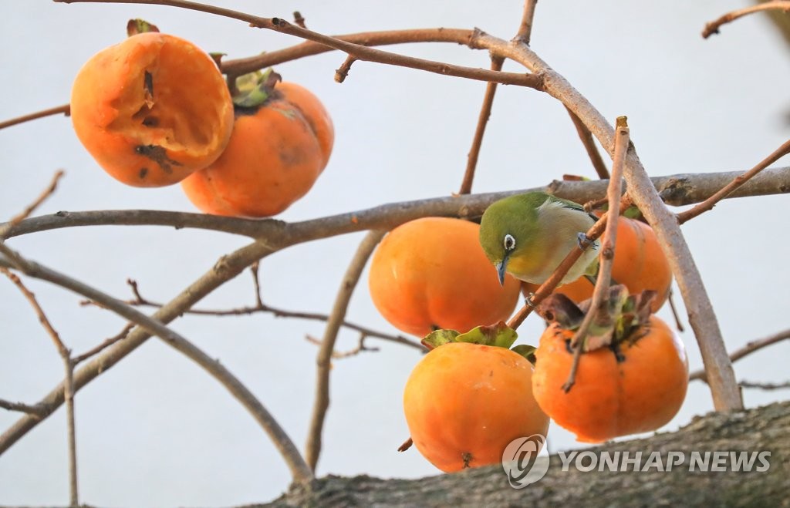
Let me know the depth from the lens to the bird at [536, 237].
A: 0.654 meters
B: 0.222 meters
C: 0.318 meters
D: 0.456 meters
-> A
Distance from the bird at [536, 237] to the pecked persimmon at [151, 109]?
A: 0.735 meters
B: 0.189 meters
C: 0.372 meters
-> B
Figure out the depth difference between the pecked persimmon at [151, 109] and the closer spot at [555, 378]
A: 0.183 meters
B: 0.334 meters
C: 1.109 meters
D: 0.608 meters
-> A
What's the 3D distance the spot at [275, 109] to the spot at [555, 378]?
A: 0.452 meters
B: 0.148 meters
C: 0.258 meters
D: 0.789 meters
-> C
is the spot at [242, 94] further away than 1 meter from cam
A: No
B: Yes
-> A
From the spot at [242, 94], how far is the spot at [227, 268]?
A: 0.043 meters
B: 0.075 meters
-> B
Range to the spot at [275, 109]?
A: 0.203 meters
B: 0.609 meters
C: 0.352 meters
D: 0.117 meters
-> B
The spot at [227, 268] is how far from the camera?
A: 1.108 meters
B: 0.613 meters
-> B
